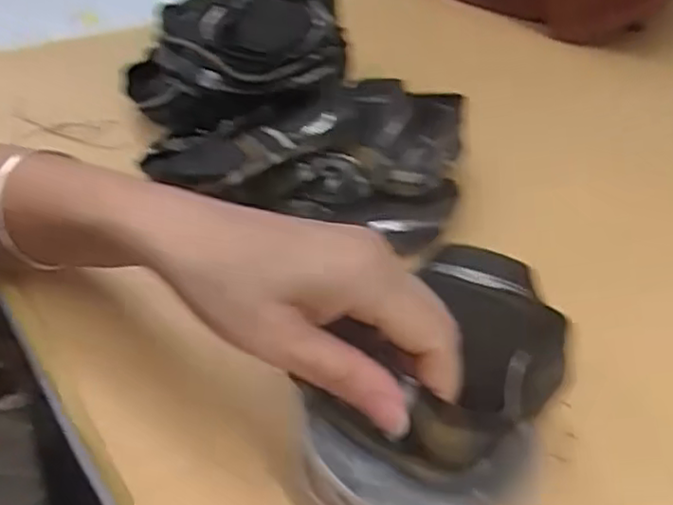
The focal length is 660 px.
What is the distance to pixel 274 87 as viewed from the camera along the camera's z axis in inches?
18.16

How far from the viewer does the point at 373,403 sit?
0.254 meters

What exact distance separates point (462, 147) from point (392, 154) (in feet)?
0.260

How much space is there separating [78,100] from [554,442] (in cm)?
42.5

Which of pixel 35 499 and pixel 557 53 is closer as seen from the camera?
pixel 35 499

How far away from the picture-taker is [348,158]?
0.423m

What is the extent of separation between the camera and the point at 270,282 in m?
0.251

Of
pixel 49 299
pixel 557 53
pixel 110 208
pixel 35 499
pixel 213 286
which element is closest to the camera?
pixel 213 286

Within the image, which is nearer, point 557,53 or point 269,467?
point 269,467

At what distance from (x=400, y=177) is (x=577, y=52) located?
382 millimetres

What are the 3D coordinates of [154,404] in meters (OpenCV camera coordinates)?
(-0.093, 0.077, 0.331)

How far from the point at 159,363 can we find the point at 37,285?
0.095 m

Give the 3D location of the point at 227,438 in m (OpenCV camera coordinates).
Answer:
(-0.054, 0.091, 0.320)

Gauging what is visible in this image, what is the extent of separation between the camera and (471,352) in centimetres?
36.9

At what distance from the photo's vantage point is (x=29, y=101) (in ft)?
1.729

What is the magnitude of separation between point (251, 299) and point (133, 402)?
12.3cm

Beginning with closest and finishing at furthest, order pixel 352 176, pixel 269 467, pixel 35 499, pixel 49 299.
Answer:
pixel 269 467 → pixel 49 299 → pixel 352 176 → pixel 35 499

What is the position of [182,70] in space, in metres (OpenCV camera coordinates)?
(-0.111, -0.131, 0.473)

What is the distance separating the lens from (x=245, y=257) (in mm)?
256

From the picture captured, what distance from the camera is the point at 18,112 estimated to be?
523mm

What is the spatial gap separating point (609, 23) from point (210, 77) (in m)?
0.438

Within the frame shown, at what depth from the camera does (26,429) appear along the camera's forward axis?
1.577 ft

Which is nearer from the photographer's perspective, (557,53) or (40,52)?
(40,52)
